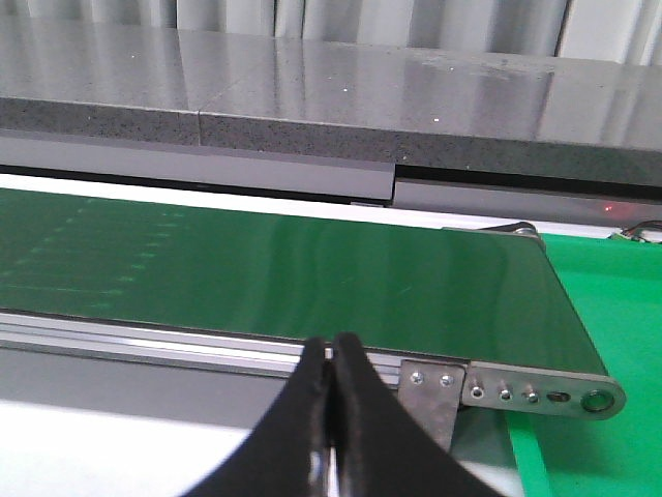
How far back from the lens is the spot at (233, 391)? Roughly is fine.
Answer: Approximately 339 mm
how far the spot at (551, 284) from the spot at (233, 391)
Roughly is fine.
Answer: Approximately 224 mm
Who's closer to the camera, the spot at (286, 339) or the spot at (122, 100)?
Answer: The spot at (286, 339)
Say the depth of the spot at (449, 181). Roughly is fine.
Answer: Approximately 591 mm
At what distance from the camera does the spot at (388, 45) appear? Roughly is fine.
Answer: Approximately 1070 mm
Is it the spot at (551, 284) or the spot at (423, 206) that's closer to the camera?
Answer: The spot at (551, 284)
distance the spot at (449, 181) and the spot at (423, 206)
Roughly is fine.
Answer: Approximately 41 mm
